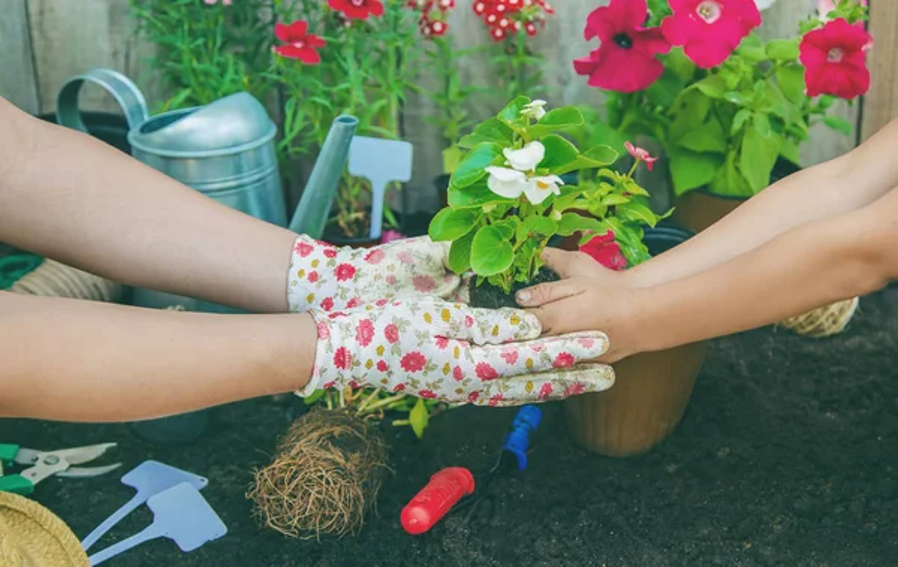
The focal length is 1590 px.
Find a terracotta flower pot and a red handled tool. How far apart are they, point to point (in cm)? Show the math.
Terracotta flower pot: at (639, 388), depth ~ 125.5 cm
Red handled tool: at (464, 477), depth ~ 122.9 cm
Difference in the image plane ~ 15.4 cm
Depth difference = 125.5 - 122.9 = 2.6 cm
Distance = sqrt(difference in the image plane**2 + depth difference**2) = sqrt(15.4**2 + 2.6**2) = 15.6 cm
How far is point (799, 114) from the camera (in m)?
1.474
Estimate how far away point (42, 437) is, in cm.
134.7
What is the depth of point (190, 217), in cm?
123.6
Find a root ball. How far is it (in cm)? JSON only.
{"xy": [321, 476], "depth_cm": 120.7}
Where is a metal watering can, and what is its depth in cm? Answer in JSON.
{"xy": [216, 159], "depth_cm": 136.5}
